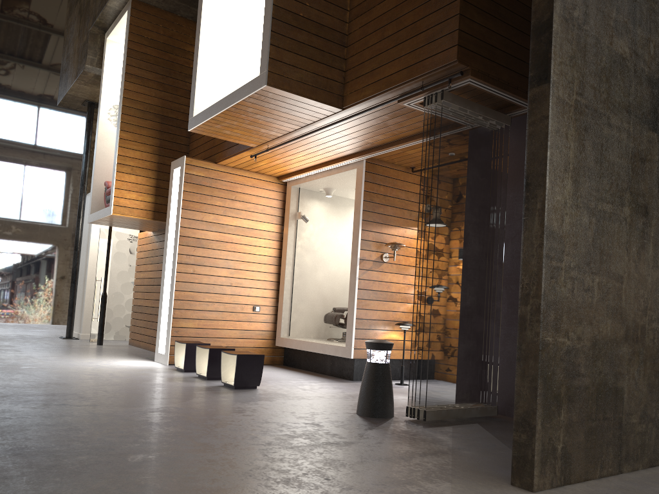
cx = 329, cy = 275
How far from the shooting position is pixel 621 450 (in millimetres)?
3682

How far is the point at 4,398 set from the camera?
4.88 metres

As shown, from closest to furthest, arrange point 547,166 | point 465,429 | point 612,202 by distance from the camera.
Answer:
point 547,166, point 612,202, point 465,429

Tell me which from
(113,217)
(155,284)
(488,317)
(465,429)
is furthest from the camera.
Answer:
(155,284)

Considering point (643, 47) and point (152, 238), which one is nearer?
point (643, 47)

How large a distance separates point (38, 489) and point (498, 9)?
5023mm

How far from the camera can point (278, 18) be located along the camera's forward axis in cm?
561

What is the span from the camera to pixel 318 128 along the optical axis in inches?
264

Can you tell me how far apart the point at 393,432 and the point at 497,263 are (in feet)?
6.72

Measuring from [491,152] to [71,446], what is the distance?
14.4 ft

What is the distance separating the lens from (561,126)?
11.0 ft

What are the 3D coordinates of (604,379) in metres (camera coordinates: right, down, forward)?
(1.73, 0.65, 3.58)

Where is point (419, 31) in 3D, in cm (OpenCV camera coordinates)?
(82, -221, 515)

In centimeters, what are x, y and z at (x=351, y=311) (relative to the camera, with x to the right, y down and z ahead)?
(30, 48, 766)

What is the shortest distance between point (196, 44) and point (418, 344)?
4763 mm

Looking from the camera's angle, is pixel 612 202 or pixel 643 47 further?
pixel 643 47

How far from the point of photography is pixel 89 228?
12308mm

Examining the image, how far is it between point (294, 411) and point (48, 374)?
3.18 meters

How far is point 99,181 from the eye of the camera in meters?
10.2

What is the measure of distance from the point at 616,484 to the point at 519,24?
3.99 meters

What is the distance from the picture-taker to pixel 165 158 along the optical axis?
372 inches

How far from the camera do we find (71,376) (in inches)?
254

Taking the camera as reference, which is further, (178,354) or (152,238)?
(152,238)
